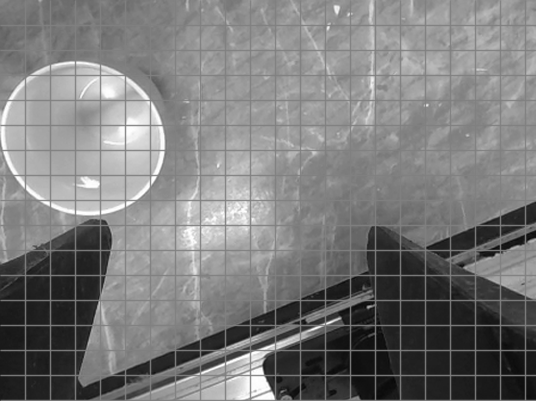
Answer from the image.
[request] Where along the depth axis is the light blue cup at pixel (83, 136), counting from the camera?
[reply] 0.331 m
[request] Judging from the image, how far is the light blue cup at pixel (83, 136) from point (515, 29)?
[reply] 0.331 m
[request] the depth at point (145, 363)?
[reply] 0.411 m
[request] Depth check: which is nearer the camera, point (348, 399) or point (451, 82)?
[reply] point (451, 82)
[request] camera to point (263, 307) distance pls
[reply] 0.407 m
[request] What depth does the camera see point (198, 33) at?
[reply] 0.321 m
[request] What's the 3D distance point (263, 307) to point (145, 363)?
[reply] 0.115 m
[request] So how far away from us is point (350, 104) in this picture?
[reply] 0.355 m
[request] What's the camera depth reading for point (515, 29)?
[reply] 0.354 m
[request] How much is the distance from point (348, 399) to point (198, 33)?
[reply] 0.338 m
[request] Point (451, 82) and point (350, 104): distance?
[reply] 0.080 m
